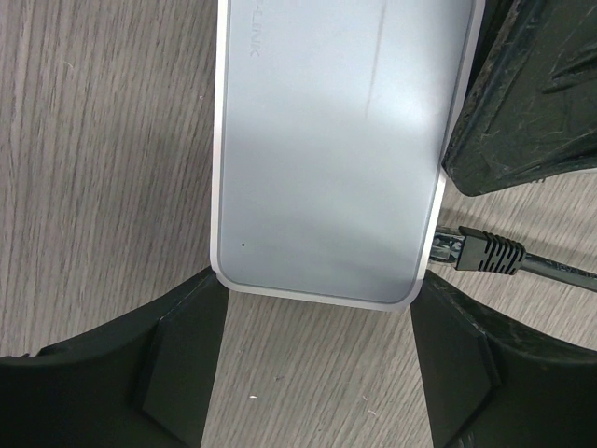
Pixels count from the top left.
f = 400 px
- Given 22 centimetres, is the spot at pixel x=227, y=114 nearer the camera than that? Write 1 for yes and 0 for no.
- 1
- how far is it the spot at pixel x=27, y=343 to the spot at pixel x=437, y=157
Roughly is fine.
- Taking depth into account, the spot at pixel x=27, y=343 and the spot at pixel x=437, y=157 are 17 centimetres apart.
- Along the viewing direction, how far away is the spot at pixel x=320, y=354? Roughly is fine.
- Looking through the camera, the spot at pixel x=320, y=354 is about 17 centimetres away.
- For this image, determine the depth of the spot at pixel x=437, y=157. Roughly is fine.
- Measured from the camera, the spot at pixel x=437, y=157 is 11 centimetres away.
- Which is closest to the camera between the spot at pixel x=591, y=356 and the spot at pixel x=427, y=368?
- From the camera's viewpoint, the closer of the spot at pixel x=591, y=356 and the spot at pixel x=427, y=368 is the spot at pixel x=591, y=356.
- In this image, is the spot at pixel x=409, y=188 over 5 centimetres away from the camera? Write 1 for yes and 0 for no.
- 1
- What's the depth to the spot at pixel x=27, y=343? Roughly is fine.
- In this image, the depth of the spot at pixel x=27, y=343 is roughly 17 centimetres.
